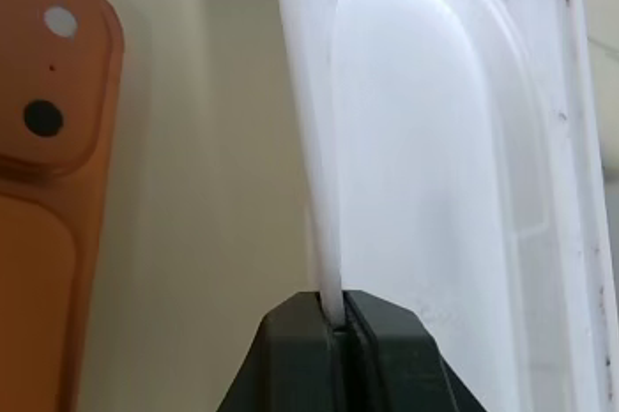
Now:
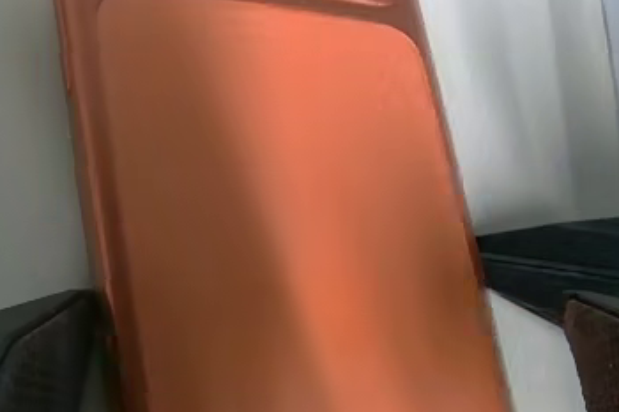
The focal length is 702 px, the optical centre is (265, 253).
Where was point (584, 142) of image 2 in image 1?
hidden
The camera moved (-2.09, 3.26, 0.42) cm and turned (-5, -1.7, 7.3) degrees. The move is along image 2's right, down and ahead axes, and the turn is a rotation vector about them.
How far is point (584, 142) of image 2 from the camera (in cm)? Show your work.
Match in image 1: hidden, so can't triangulate
Depth ≈ 18.2 cm
